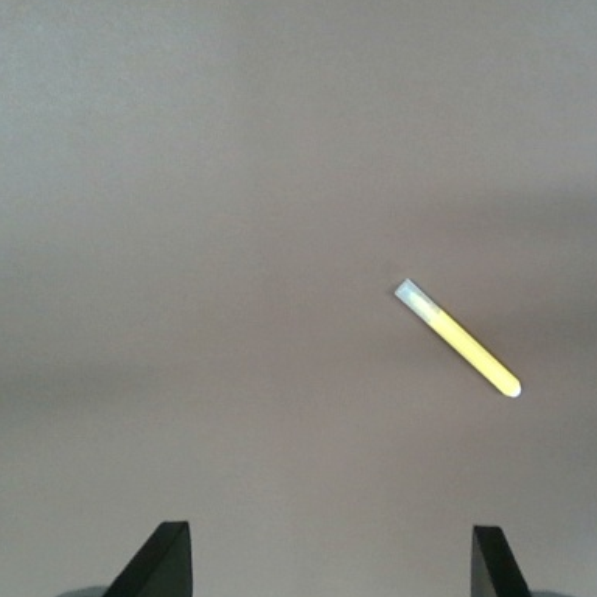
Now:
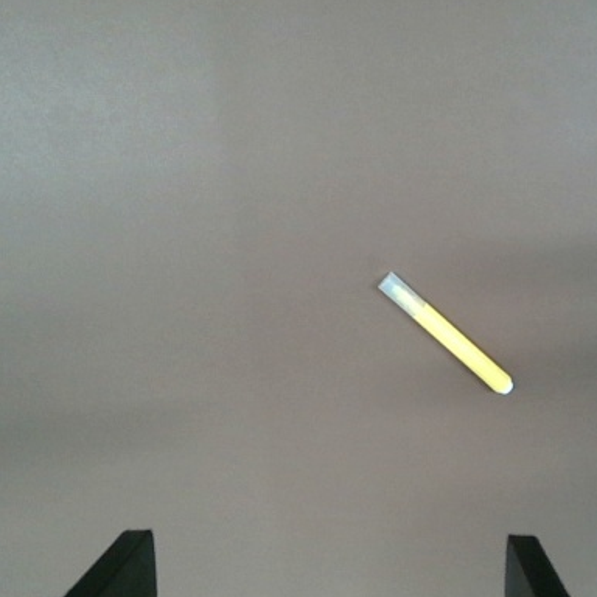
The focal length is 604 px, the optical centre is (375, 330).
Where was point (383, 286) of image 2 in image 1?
[399, 293]
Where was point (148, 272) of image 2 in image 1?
[167, 275]
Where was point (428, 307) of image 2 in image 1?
[442, 313]
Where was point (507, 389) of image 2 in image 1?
[516, 393]
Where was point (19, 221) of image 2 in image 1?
[38, 222]
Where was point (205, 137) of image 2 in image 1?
[227, 143]
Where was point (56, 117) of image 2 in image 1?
[76, 119]
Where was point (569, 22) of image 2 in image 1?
[593, 36]
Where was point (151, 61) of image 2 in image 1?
[173, 65]
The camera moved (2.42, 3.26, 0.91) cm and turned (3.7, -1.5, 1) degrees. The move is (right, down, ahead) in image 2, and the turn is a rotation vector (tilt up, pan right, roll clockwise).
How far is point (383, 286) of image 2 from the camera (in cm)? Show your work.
Same point in image 1: (399, 293)
Lens distortion: small
Corrected for the turn = (399, 293) rotated by (-3.7, 1.5, -1) degrees = (414, 331)
Parallax in y = 331 - 286 = 45 px
Pixels from centre = 331 - 330 = 1 px
Depth = (focal length · move down - pixels from centre · move ahead) / parallax = (604 · 3.26 - 1 · 0.91) / 45 = (1969.04 - 0.91) / 45 = 1968.13 / 45 = 43.7 cm
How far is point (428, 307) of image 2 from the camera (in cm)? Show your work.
Same point in image 1: (442, 313)
Lens distortion: small
Corrected for the turn = (442, 313) rotated by (-3.7, 1.5, -1) degrees = (458, 351)
Parallax in y = 351 - 307 = 44 px
Pixels from centre = 351 - 330 = 21 px
Depth = (focal length · move down - pixels from centre · move ahead) / parallax = (604 · 3.26 - 21 · 0.91) / 44 = (1969.04 - 19.11) / 44 = 1949.93 / 44 = 44.3 cm
